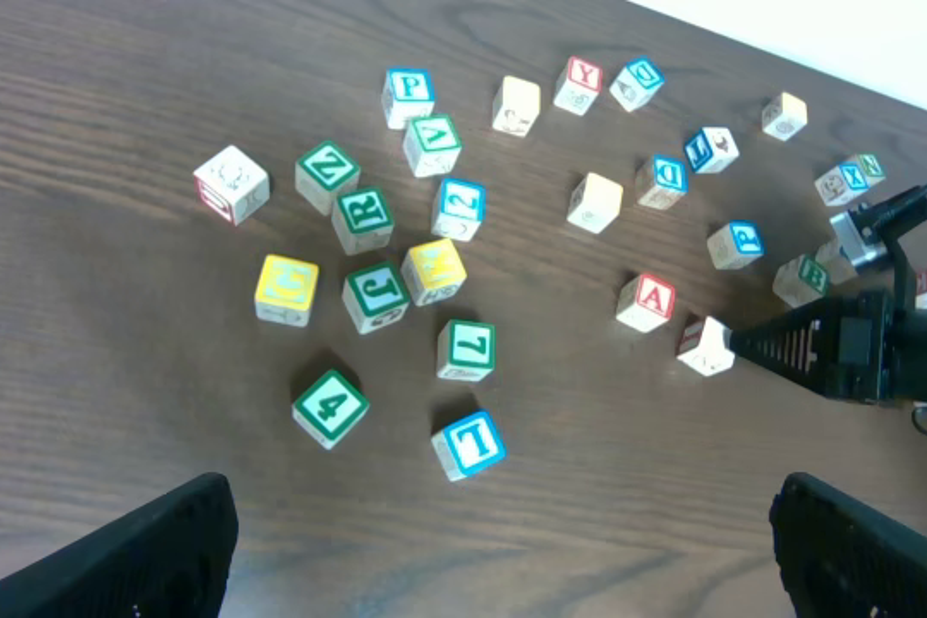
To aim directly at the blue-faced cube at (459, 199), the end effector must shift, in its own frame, down.
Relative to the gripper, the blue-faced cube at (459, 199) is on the left.
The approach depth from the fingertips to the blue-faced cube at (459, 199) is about 31 cm.
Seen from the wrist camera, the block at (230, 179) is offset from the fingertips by 16 cm to the left.
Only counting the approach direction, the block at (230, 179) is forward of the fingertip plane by 26 cm.
